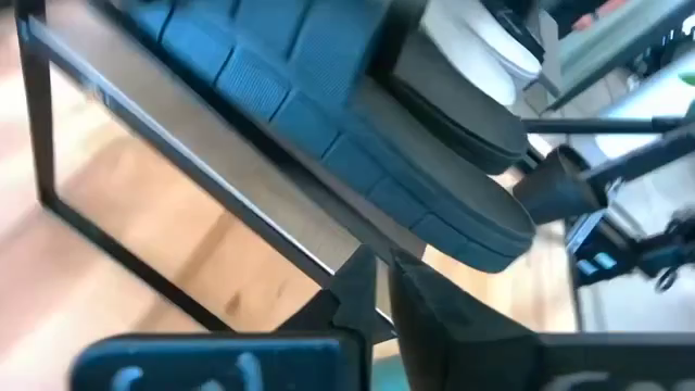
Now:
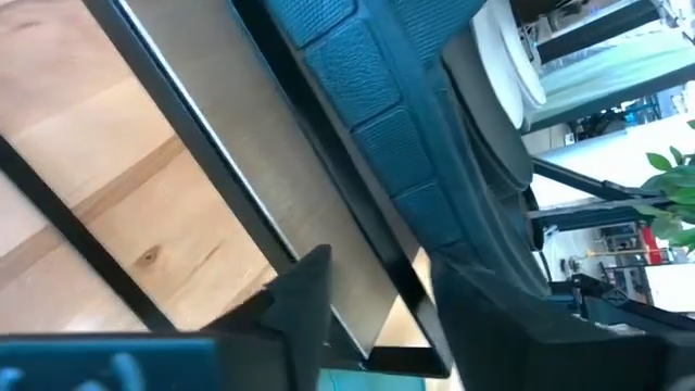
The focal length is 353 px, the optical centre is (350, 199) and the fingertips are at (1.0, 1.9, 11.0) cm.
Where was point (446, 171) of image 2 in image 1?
[391, 167]
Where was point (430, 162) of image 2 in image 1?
[377, 164]
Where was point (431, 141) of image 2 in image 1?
[371, 151]
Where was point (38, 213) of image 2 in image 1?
[149, 288]
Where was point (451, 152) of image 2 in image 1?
[388, 153]
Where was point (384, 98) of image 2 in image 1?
[327, 134]
